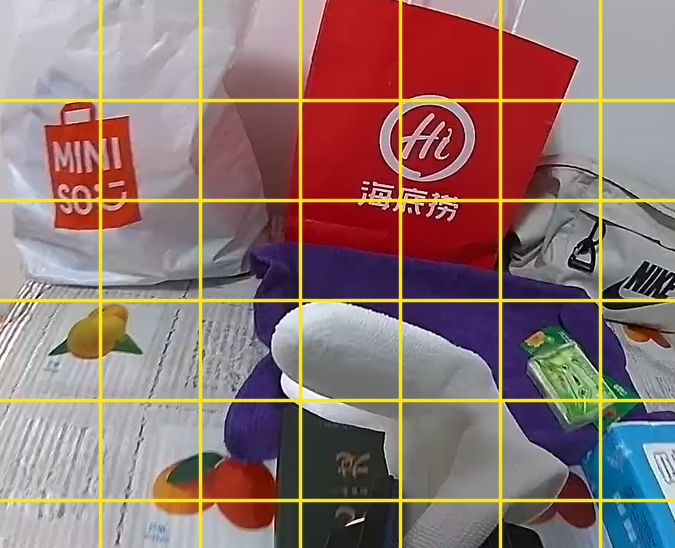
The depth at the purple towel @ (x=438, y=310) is 0.444 metres.
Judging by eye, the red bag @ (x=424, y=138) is 0.396 metres from the camera.
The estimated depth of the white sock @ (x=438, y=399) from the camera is 0.097 metres.
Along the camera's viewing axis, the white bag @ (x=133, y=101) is 0.284 metres out.
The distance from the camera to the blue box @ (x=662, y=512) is 0.220 metres.
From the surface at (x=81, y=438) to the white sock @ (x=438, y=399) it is 0.284 metres.
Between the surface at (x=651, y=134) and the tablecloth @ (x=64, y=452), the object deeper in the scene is the surface at (x=651, y=134).
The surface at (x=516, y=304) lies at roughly 0.462 metres from the camera.
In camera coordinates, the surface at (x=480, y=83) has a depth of 0.364 metres.
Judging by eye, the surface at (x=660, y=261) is 0.454 metres from the camera.
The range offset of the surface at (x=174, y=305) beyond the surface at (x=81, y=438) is 0.122 metres.
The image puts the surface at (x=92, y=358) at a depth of 0.333 metres.
